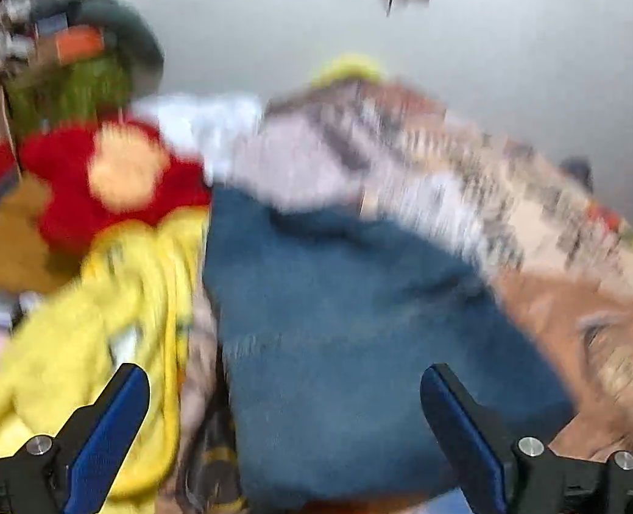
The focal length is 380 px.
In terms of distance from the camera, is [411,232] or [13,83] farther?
[13,83]

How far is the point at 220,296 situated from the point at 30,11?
1599mm

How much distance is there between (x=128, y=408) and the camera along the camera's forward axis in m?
0.085

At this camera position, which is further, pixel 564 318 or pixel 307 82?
pixel 307 82

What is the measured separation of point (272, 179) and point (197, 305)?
0.905ft

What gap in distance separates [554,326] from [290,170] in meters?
0.435

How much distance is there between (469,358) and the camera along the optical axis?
0.254m

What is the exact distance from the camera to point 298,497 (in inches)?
7.63

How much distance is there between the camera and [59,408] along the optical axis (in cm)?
21.6

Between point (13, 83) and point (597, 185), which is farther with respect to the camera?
point (597, 185)

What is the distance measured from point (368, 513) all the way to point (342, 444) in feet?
0.222

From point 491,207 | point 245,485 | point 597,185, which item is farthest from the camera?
point 597,185

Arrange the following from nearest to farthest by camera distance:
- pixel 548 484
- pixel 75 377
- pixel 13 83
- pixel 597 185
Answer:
pixel 548 484 → pixel 75 377 → pixel 13 83 → pixel 597 185

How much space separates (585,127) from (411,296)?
71.02 inches

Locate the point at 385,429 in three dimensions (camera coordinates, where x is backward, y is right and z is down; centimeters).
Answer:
(-21.1, 4.4, 10.5)

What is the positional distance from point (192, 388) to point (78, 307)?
130mm

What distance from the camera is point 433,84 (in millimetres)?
1434

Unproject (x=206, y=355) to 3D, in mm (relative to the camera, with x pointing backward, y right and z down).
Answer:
(-309, -95, 86)

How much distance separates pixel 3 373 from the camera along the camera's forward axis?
21.5 cm

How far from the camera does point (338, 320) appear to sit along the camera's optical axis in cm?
29.0

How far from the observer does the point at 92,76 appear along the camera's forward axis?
114.8 centimetres

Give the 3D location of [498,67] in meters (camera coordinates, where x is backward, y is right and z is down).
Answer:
(-1.332, 0.800, -0.816)

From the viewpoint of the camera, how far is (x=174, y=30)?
4.422 ft
